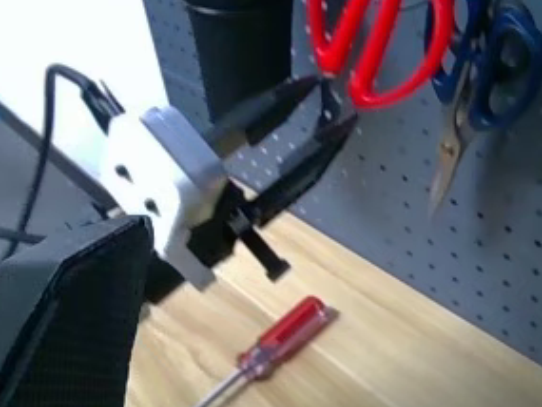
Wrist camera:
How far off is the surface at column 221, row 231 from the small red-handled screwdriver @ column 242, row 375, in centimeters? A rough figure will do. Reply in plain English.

The distance is about 23 cm.

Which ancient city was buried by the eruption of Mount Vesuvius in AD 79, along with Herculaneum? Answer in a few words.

Pompeii

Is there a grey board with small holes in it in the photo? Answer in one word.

Yes

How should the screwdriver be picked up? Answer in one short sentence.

Grip it firmly around the handle and keep the metal tip pointed away from people.

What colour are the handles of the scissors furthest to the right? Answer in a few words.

Dark blue

